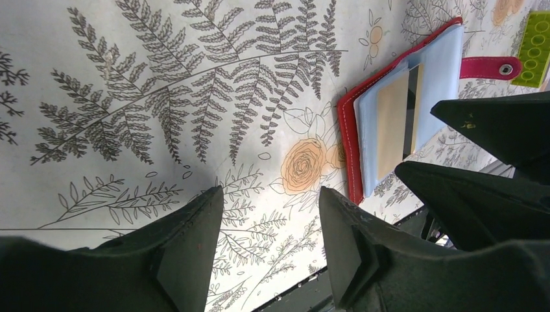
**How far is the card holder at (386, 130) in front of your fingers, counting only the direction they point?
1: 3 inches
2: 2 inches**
1

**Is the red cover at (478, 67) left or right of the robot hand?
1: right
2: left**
1

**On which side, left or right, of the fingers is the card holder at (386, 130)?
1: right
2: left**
1

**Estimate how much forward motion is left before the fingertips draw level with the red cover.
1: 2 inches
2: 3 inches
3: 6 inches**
3

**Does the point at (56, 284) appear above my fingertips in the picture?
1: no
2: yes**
1

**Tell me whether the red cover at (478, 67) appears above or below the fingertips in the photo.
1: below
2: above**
2

